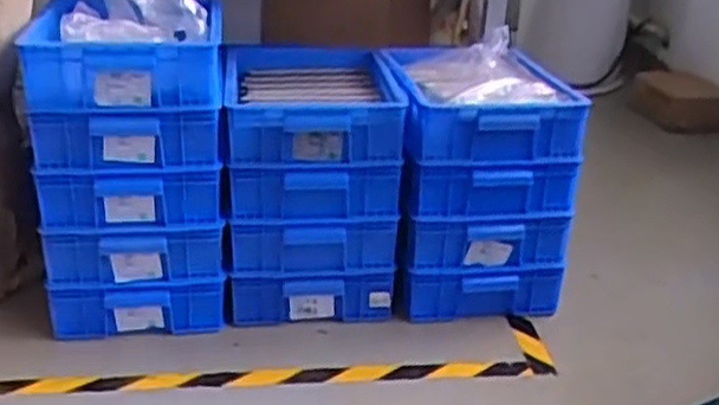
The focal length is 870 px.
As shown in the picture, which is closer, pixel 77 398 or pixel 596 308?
pixel 77 398

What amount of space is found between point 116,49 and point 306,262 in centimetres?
47.6

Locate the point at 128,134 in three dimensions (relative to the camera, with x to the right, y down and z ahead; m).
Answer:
(-0.351, -0.103, 1.324)

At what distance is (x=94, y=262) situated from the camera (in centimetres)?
139.9

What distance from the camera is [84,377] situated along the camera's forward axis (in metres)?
1.384

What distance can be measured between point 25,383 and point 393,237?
634 millimetres

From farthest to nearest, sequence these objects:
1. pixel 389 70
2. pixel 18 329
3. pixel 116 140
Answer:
pixel 389 70
pixel 18 329
pixel 116 140

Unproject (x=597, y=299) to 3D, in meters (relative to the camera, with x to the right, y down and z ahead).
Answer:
(0.427, 0.173, 1.555)

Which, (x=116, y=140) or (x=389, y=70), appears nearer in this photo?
(x=116, y=140)

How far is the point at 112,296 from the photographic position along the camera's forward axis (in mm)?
1435

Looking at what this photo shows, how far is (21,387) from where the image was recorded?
1341 mm

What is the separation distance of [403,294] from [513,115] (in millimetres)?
366

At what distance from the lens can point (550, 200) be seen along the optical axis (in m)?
1.519

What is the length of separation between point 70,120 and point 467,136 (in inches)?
25.17

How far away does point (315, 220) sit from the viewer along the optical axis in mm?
1477

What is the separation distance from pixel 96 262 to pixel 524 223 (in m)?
0.727

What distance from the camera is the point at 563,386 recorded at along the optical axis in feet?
4.688

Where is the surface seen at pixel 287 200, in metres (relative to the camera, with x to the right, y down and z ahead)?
(-0.120, -0.003, 1.462)

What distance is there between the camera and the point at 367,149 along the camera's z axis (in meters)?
1.449

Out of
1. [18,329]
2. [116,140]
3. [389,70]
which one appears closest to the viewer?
[116,140]

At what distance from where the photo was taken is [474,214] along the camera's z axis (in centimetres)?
149.5

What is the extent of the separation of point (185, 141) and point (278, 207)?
19.3cm

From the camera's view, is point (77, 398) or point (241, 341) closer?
point (77, 398)
